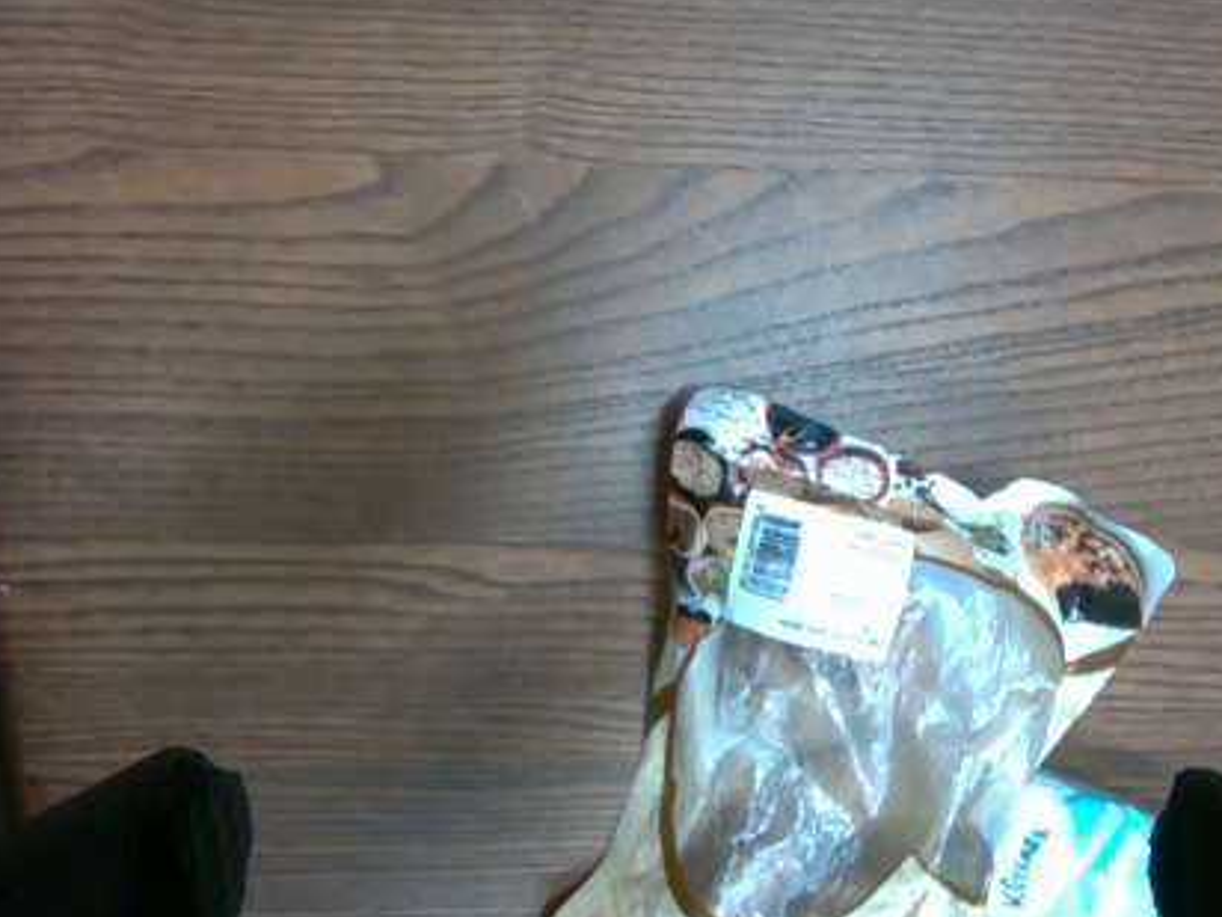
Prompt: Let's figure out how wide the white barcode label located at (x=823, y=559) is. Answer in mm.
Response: The physical width of the white barcode label located at (x=823, y=559) comes out to 48mm.

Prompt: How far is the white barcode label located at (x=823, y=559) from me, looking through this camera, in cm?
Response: The range from the camera to the white barcode label located at (x=823, y=559) is 27.0cm.

